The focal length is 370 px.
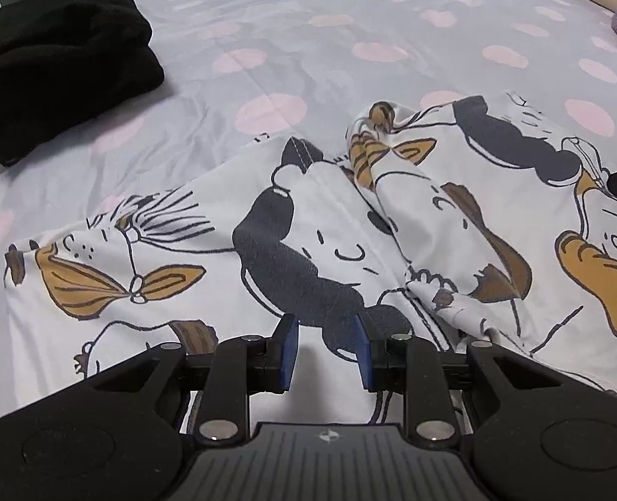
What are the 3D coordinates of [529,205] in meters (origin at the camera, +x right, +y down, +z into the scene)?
(0.157, -0.031, 0.229)

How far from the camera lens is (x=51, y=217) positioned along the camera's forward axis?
0.286 metres

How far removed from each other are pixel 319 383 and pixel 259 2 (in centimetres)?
70.2

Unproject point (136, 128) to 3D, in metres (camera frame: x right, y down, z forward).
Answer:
(-0.187, -0.129, 0.352)

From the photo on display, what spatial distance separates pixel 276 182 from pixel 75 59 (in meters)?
0.268

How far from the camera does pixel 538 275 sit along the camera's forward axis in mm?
202

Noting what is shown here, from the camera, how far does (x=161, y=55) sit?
48.1 centimetres

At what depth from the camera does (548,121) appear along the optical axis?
271mm

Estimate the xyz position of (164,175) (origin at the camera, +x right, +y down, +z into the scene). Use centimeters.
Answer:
(-12.4, -6.3, 29.7)

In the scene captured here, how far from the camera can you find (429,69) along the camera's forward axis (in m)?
0.375

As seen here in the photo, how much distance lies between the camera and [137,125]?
1.161 feet

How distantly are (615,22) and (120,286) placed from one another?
1.003 meters

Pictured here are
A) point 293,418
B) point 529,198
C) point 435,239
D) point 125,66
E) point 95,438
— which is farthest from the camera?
point 125,66

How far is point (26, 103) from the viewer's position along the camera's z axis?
29.8cm

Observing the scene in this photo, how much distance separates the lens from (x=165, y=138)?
13.09 inches

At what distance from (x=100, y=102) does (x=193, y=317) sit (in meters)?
0.319

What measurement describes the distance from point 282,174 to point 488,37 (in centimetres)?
43.8

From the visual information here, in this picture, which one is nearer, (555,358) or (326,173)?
(555,358)

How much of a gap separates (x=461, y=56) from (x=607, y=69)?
0.913 feet

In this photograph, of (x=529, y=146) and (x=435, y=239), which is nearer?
(x=435, y=239)

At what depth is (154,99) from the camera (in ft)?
1.263

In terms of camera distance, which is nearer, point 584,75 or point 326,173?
point 326,173

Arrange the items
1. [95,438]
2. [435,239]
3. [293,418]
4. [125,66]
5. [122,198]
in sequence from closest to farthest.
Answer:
[95,438] → [293,418] → [435,239] → [122,198] → [125,66]
